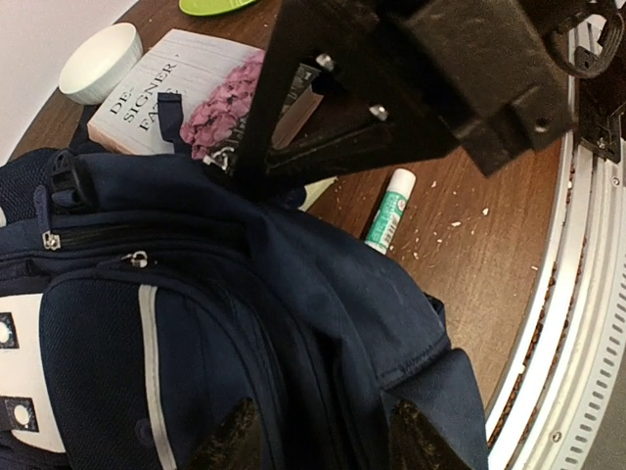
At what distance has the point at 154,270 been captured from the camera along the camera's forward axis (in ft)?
0.446

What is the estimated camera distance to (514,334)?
239 millimetres

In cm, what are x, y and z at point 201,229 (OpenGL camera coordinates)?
(-5.3, 0.7, -13.8)

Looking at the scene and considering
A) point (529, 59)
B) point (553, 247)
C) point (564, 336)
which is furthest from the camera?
point (553, 247)

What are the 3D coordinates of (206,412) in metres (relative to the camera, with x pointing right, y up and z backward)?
(-0.050, -0.073, -0.124)

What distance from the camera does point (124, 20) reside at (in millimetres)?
413

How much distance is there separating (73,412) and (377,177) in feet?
0.929

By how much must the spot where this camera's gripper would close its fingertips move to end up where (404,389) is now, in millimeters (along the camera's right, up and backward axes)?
(32, -4, -25)

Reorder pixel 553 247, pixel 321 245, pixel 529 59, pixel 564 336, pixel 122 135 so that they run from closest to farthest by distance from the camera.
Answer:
pixel 529 59
pixel 321 245
pixel 564 336
pixel 553 247
pixel 122 135

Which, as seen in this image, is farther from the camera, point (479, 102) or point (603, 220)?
point (603, 220)

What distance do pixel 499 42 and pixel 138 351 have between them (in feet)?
0.555

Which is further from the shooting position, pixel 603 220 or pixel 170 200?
pixel 603 220

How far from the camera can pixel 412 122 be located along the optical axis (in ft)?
0.289

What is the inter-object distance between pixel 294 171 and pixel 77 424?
6.74 inches

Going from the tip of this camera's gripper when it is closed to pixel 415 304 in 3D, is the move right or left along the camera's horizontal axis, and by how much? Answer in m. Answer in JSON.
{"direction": "right", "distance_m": 0.039}

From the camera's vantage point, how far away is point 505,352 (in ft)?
0.773

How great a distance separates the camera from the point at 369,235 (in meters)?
0.255

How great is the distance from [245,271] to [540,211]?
0.279 metres

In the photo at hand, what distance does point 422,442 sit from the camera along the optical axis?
0.067m

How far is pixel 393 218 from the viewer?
0.255m

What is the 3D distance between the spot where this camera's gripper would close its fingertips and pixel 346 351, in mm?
27

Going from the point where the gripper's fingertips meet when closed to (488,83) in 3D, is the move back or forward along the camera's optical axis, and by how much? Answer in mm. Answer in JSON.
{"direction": "back", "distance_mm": 39}

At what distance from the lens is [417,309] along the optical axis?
134 mm

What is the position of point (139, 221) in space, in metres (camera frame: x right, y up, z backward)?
(-0.088, 0.011, -0.143)

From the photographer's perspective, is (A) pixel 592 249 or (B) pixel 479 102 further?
(A) pixel 592 249

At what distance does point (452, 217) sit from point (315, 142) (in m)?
0.194

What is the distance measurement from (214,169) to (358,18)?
82 mm
